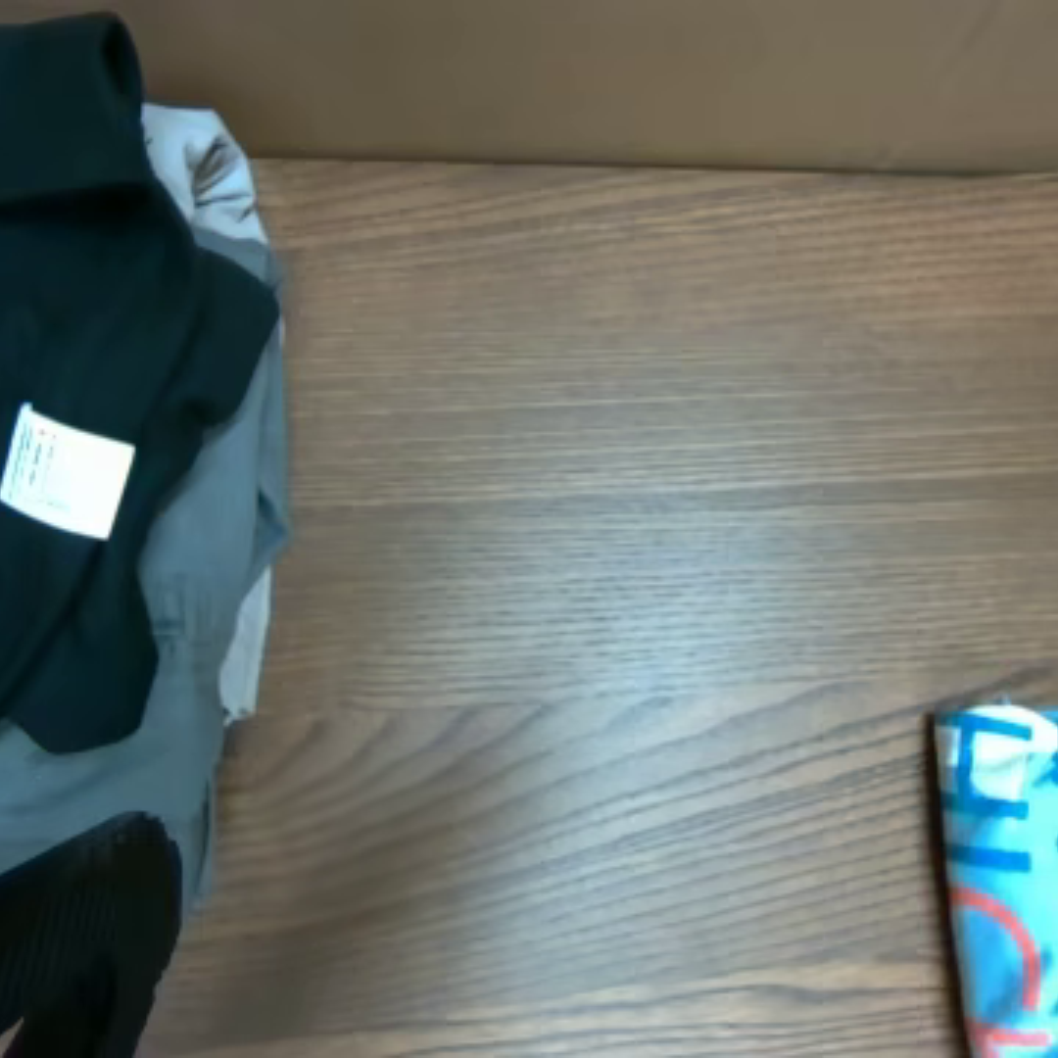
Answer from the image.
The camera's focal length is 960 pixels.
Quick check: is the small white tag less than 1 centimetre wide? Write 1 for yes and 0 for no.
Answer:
0
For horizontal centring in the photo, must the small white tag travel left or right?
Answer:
right
